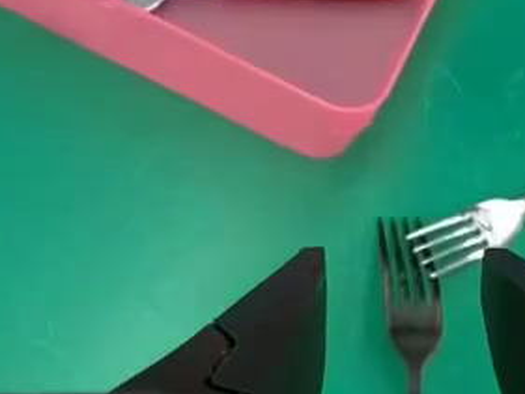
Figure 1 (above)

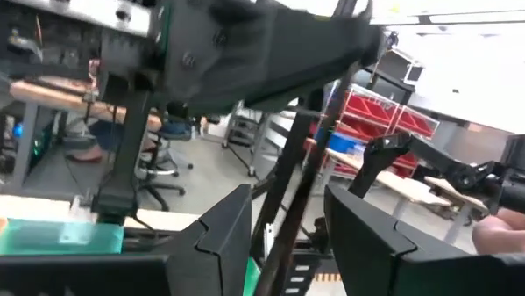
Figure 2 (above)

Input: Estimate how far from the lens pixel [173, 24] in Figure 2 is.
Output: 114 mm
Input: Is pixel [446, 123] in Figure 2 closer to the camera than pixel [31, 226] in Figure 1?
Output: no
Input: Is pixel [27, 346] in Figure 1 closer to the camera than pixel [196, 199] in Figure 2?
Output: yes
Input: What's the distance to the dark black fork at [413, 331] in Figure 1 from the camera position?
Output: 256 mm
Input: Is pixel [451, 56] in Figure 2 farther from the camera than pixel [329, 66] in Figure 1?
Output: yes
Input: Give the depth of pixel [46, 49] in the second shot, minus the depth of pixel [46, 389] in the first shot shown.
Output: -146 mm
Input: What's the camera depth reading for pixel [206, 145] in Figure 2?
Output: 4698 mm
